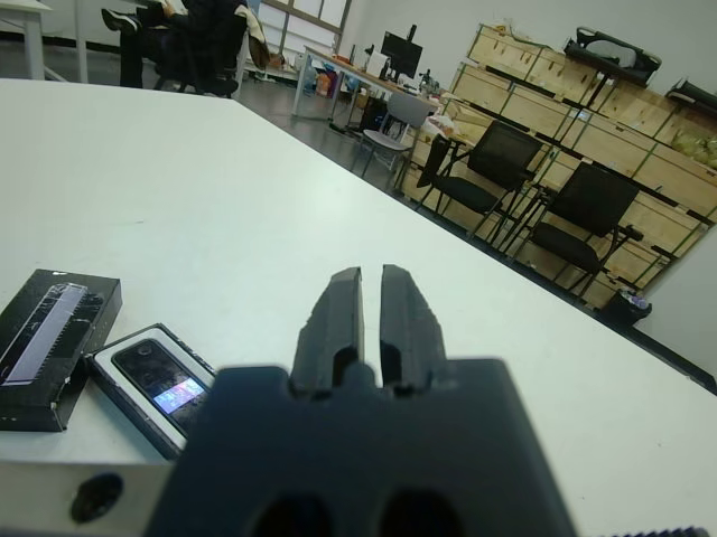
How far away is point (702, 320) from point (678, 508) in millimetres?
2748

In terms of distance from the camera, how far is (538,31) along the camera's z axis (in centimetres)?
277.7

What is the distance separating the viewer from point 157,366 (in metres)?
0.218

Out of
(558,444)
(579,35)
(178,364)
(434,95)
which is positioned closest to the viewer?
(178,364)

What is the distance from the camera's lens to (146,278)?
0.302 m

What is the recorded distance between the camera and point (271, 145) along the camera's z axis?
0.697 meters

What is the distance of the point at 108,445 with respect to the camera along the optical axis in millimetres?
191

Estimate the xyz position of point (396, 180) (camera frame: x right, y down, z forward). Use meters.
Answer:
(0.230, -0.949, 2.951)

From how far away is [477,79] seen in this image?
2892mm

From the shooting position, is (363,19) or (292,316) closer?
(292,316)

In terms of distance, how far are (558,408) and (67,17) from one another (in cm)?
455.1

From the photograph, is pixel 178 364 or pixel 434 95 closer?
pixel 178 364

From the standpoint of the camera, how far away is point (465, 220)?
9.193ft

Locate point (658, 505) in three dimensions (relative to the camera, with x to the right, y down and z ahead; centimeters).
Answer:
(27.3, 20.7, 30.4)

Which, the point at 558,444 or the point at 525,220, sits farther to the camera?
the point at 525,220

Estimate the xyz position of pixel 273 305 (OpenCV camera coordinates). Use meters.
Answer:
(-0.096, 0.019, 0.332)

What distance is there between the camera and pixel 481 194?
246.4cm

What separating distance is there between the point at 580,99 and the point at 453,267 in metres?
2.836

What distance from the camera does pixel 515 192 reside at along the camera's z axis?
2.469 m

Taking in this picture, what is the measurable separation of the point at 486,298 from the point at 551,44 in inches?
129.59

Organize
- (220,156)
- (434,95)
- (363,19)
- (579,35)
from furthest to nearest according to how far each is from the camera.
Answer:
(363,19)
(434,95)
(579,35)
(220,156)

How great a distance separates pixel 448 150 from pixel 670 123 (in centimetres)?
151.7

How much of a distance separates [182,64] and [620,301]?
3.381 meters
